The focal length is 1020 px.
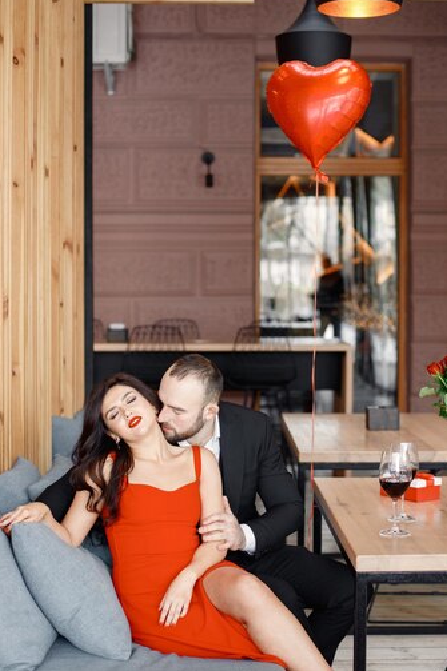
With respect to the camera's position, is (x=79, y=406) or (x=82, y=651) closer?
(x=82, y=651)

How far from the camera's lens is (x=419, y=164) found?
30.7ft

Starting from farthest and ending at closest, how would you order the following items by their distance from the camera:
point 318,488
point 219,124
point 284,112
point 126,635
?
point 219,124 → point 284,112 → point 318,488 → point 126,635

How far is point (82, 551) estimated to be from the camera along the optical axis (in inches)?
109

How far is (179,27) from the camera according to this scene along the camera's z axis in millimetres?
9218

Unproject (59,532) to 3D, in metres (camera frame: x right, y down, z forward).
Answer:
(-0.46, 0.55, 2.83)

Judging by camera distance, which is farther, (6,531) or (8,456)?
(8,456)

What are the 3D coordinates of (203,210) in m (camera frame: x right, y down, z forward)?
(-0.18, -1.15, 9.36)

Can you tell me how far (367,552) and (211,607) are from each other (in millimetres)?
539

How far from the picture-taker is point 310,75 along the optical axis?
158 inches

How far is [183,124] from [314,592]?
6.68 m

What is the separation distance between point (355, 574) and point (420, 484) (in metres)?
0.68

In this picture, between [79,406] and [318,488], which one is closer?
[318,488]

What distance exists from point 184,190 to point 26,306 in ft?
18.5

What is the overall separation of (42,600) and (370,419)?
2.25m

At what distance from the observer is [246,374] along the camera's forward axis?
7.95 meters

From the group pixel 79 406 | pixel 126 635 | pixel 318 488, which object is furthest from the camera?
pixel 79 406

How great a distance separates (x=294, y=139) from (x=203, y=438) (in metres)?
1.48

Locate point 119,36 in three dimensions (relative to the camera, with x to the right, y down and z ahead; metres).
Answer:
(-0.88, -2.54, 8.72)

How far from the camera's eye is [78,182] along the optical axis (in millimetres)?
5295

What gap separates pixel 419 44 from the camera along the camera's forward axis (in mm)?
9268

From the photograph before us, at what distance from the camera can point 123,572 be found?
283cm

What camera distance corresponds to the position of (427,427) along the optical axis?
15.3ft
